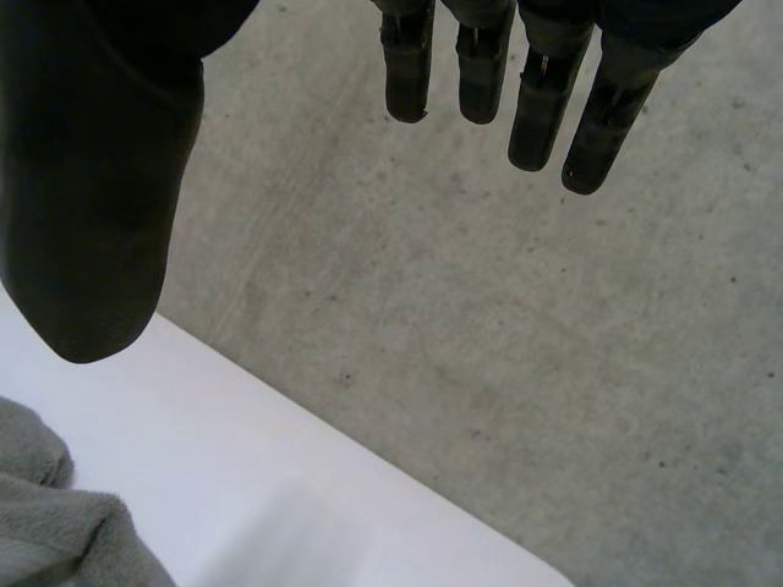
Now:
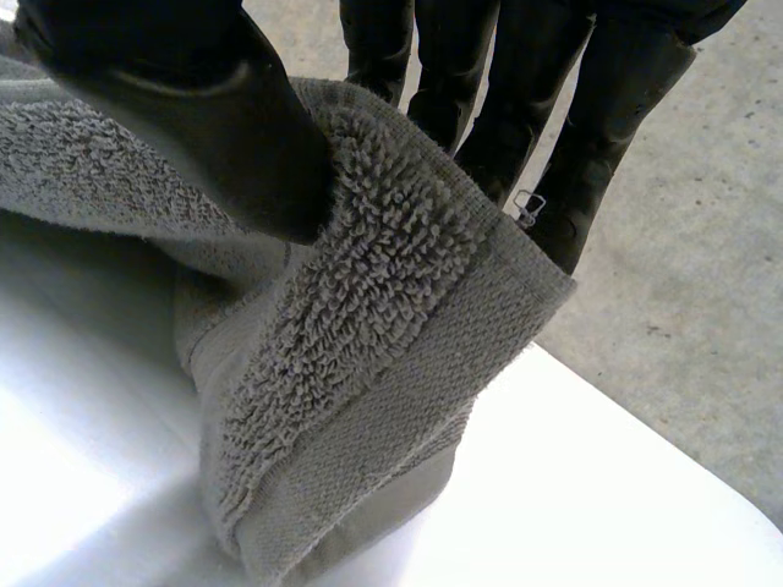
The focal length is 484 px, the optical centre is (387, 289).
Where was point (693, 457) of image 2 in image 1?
[516, 541]
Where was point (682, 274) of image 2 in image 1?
[493, 385]
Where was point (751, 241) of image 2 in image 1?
[543, 355]
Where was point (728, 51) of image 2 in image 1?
[509, 197]
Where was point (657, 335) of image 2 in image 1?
[479, 439]
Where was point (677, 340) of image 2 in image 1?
[495, 442]
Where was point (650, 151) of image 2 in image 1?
[458, 278]
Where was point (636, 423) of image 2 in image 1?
[469, 521]
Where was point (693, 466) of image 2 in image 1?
[517, 554]
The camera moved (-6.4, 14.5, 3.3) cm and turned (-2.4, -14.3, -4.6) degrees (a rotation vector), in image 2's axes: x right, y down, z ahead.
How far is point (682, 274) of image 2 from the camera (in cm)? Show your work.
In image 1: (493, 385)
Lens distortion: small
Without the rotation = (493, 385) rotated by (2.4, 14.3, 4.6) degrees = (620, 386)
Shift in y = 386 − 274 = 112 px
Pixels from centre = 386 − 289 = 97 px
Depth = (focal length × move down − pixels from centre × move ahead) ÷ shift = (484 × 14.5 − 97 × 3.3) ÷ 112 = (7018 − 320.1) ÷ 112 = 6697.9 ÷ 112 = 59.8 cm
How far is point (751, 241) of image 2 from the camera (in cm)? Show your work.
In image 1: (543, 355)
Lens distortion: small
Without the rotation = (543, 355) rotated by (2.4, 14.3, 4.6) degrees = (684, 360)
Shift in y = 360 − 241 = 119 px
Pixels from centre = 360 − 289 = 71 px
Depth = (focal length × move down − pixels from centre × move ahead) ÷ shift = (484 × 14.5 − 71 × 3.3) ÷ 119 = (7018 − 234.3) ÷ 119 = 6783.7 ÷ 119 = 57.0 cm
